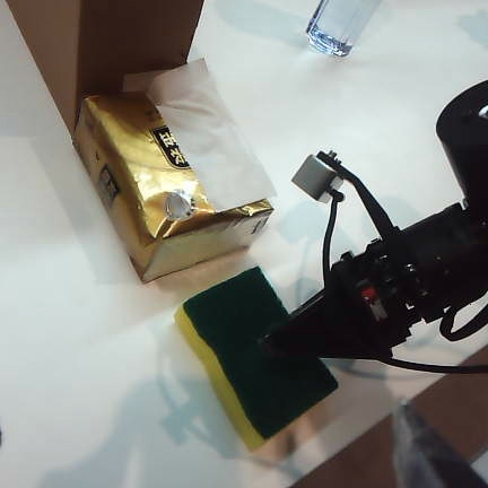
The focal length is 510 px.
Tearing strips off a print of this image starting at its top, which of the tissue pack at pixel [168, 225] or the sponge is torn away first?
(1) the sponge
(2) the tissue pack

(2) the tissue pack

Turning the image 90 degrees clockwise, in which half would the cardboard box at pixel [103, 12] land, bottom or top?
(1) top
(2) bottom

(1) top

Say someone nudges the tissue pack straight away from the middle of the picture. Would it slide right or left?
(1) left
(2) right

(1) left

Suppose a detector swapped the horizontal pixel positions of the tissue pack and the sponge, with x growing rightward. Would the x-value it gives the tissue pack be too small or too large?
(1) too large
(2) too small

(1) too large

